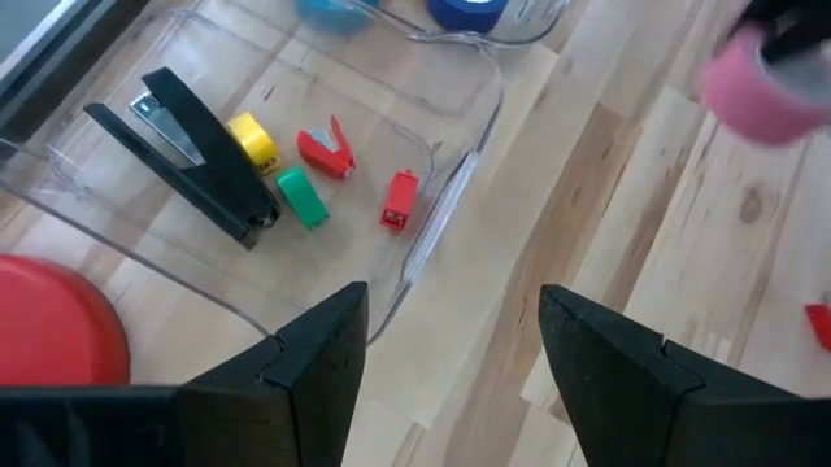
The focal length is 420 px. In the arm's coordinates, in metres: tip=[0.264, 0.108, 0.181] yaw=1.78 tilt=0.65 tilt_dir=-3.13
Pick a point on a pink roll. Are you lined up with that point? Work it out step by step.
Pink roll: at (766, 84)
Where the gripper would land if lowered straight down: (394, 341)
Gap right in the image ≈ 0.159 m
Gap up in the image ≈ 0.109 m
Image right, in the arm's axes = (cos(yaw), sin(yaw)) = (cos(1.78), sin(1.78)) = (-0.208, 0.978)
Image up, in the arm's axes = (-sin(yaw), cos(yaw)) = (-0.978, -0.208)
Move = gap right * image right + gap up * image up = 0.159 * (-0.208, 0.978) + 0.109 * (-0.978, -0.208) = (-0.140, 0.133) m
Goal = tip + move = (0.264, 0.108) + (-0.140, 0.133) = (0.124, 0.241) m
Distance to move = sqrt((-0.140)^2 + 0.133^2) = 0.193 m
Lined up (within 0.02 m)? 0.193 >= 0.02, so no
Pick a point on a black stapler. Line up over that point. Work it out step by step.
Black stapler: at (195, 136)
Where the gripper would land if lowered straight down: (394, 341)
Gap right in the image ≈ -0.126 m
Gap up in the image ≈ 0.117 m
Image right, in the arm's axes = (cos(yaw), sin(yaw)) = (cos(1.78), sin(1.78)) = (-0.208, 0.978)
Image up, in the arm's axes = (-sin(yaw), cos(yaw)) = (-0.978, -0.208)
Move = gap right * image right + gap up * image up = -0.126 * (-0.208, 0.978) + 0.117 * (-0.978, -0.208) = (-0.088, -0.148) m
Goal = tip + move = (0.264, 0.108) + (-0.088, -0.148) = (0.176, -0.040) m
Distance to move = sqrt((-0.088)^2 + (-0.148)^2) = 0.172 m
Lined up before moving (within 0.02 m)? 0.172 >= 0.02, so no
